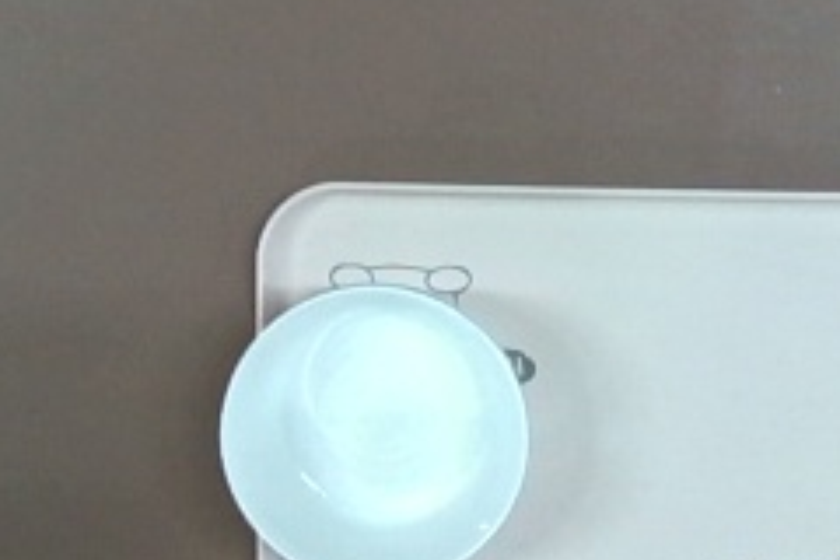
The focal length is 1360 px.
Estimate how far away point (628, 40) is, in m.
0.568
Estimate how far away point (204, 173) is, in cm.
57.1
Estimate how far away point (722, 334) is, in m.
0.582
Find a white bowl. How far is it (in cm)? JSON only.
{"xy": [376, 418], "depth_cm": 56.5}
